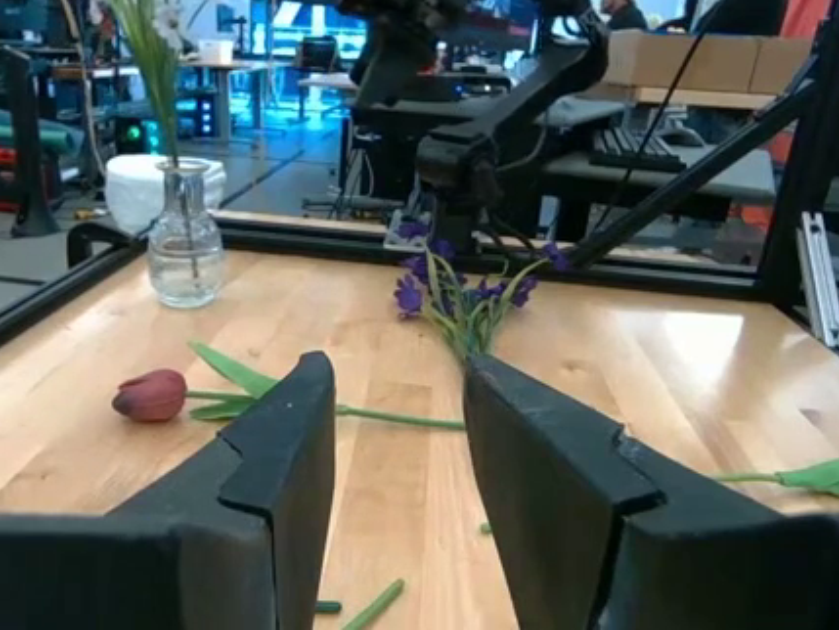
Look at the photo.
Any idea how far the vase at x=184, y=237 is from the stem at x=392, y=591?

Just about 388 millimetres.

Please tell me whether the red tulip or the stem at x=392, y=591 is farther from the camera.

The red tulip lies farther out.

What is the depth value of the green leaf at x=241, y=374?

475 millimetres from the camera.

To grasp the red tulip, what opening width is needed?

Roughly 43 millimetres.

